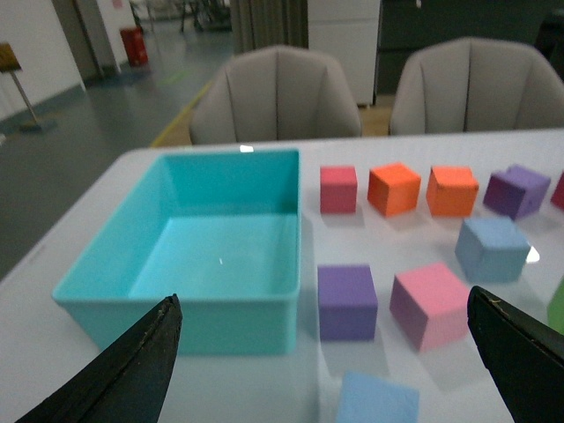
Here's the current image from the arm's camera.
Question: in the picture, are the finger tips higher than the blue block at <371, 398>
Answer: yes

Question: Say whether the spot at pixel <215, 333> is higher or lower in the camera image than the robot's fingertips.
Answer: lower

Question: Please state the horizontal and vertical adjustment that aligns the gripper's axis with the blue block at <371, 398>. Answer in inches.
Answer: 2.4 in right, 7.5 in down

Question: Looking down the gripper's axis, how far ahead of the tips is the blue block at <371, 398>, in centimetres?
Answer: roughly 8.7 cm

